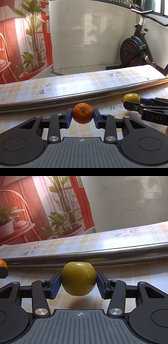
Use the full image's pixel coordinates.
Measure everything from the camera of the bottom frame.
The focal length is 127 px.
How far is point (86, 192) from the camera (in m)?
1.171
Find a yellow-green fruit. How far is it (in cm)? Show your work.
Pixel: (79, 278)
Opposite edges: (78, 261), (78, 296)
Size in pixels = 296 - 261 = 35 px
Physical size ≈ 3.8 cm
Depth = focal length × physical size / size in pixels = 127 × 3.8 / 35 = 13.8 cm
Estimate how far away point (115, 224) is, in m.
1.279
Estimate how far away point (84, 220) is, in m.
1.086
